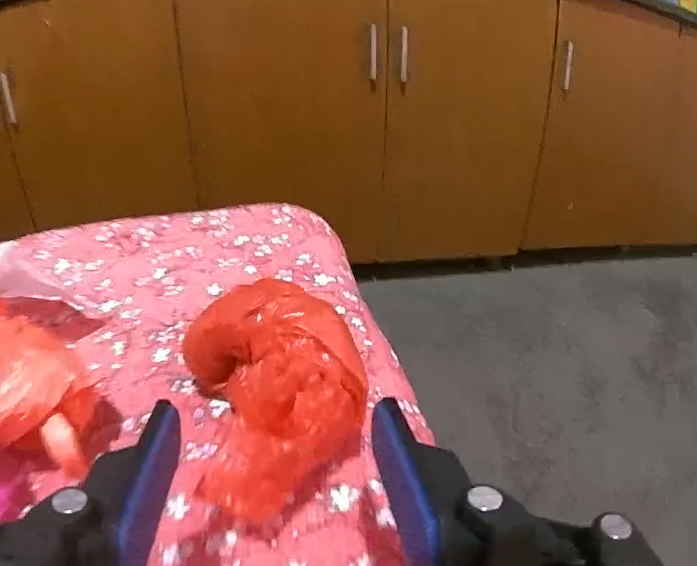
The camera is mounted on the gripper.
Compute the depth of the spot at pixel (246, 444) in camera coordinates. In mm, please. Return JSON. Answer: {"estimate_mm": 143}
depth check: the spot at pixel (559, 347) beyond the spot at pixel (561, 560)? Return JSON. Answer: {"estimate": true}
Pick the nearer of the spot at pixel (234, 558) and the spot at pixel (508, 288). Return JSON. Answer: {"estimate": "spot at pixel (234, 558)"}
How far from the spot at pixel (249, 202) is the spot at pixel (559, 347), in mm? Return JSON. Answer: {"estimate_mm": 759}
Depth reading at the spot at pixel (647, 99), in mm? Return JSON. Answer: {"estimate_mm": 948}
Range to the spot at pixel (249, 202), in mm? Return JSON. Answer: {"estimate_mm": 942}
